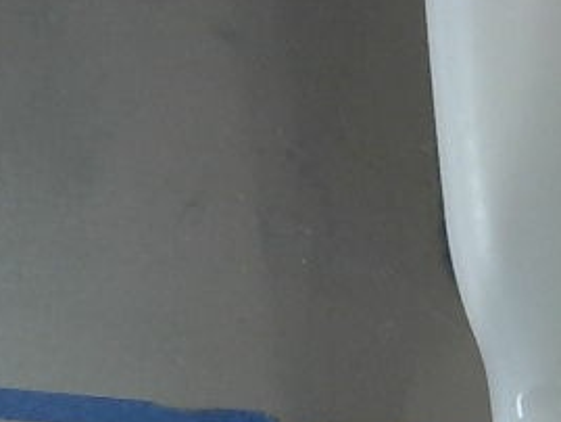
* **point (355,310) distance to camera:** 11.3 inches
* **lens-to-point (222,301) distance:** 11.4 inches
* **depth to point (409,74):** 10.9 inches
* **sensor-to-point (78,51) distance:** 11.1 inches
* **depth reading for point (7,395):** 11.7 inches
